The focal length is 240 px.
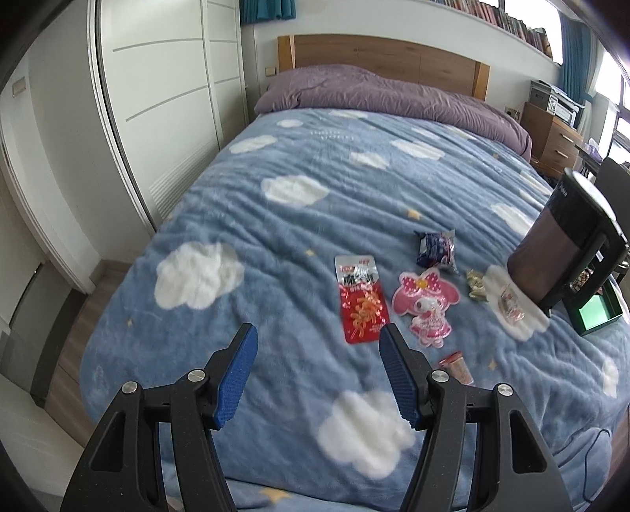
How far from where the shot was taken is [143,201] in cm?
72.7

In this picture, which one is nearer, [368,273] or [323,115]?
[368,273]

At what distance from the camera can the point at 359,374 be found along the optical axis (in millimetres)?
267

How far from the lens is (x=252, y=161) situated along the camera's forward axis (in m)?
0.625

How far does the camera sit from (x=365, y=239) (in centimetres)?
40.0

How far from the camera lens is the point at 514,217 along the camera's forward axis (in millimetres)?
452

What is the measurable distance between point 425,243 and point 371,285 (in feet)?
0.387

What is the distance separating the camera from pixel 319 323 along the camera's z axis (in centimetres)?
31.0

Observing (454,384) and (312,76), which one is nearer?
(454,384)

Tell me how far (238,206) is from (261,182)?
0.094 meters

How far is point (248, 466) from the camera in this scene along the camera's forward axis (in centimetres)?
18.9

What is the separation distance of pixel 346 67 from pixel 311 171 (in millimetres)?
1277

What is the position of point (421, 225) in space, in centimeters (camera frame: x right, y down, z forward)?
(19.9, -7.5, 42.0)

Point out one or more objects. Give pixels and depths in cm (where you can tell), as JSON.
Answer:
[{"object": "blue cloud blanket", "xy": [275, 243], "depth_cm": 40.3}, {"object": "blue-white packet", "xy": [437, 247], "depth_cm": 34.6}, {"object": "green tray", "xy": [594, 315]}, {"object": "pink character packet", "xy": [425, 303], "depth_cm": 31.4}, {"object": "red packet", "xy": [360, 299], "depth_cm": 32.6}, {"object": "dark cylindrical canister", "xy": [559, 243]}]

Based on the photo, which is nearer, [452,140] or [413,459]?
[413,459]

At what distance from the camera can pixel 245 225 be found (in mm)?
439

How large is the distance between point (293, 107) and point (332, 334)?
3.776ft

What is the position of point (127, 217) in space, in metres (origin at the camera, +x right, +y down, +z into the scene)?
(-0.721, -0.186, 0.709)
